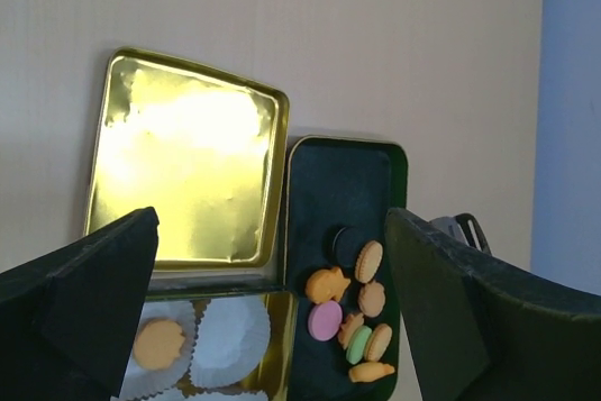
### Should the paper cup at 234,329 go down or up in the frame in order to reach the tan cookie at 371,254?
up

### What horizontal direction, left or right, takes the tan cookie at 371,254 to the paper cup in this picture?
left

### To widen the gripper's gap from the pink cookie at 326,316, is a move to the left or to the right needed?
left

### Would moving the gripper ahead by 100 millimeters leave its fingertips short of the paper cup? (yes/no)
no

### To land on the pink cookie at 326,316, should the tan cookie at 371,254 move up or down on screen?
down

